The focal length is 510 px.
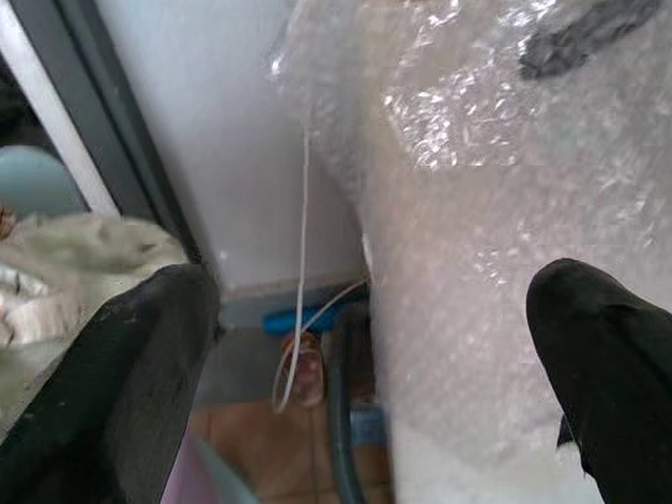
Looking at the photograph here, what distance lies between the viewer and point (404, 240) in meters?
0.263

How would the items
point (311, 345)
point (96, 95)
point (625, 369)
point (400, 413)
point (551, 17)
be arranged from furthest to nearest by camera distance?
point (311, 345) > point (96, 95) > point (400, 413) > point (551, 17) > point (625, 369)

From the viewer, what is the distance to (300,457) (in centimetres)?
88.7

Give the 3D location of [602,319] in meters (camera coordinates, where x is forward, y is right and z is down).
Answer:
(0.075, 0.041, 0.010)

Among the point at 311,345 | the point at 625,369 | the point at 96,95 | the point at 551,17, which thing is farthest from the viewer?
the point at 311,345

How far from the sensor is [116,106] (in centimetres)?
77.0

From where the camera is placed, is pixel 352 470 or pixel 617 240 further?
pixel 352 470

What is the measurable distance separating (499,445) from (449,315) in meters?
0.120

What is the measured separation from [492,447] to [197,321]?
1.001 feet

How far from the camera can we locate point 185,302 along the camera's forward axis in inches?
3.43

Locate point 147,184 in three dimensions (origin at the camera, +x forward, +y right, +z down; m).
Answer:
(0.863, -0.320, -0.114)

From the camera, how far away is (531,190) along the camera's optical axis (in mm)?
223

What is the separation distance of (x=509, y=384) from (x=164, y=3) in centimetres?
69.8

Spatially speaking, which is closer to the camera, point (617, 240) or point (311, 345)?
point (617, 240)

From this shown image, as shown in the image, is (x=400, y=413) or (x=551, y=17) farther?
(x=400, y=413)

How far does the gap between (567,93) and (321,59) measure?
0.330ft

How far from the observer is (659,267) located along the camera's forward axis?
0.238m

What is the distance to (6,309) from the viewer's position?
23.3cm

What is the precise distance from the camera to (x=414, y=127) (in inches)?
8.57

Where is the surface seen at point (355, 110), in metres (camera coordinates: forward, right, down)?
(0.231, 0.009, -0.064)

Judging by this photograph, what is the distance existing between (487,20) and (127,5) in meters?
0.692

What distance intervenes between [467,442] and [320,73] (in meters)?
0.263

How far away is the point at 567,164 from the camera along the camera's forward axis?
213 millimetres
